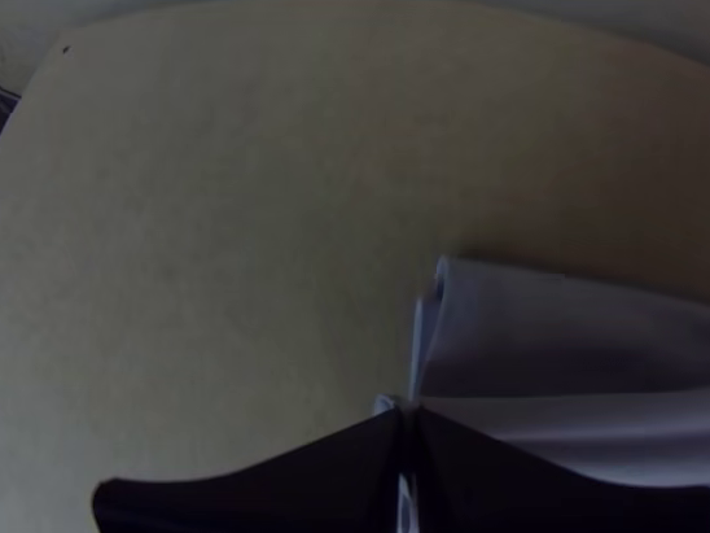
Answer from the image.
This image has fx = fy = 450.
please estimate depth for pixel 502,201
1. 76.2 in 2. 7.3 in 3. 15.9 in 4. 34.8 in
2. 7.3 in
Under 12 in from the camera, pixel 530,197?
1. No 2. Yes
2. Yes
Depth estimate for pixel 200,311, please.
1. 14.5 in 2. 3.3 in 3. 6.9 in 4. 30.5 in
3. 6.9 in
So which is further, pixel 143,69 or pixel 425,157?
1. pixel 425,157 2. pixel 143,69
2. pixel 143,69
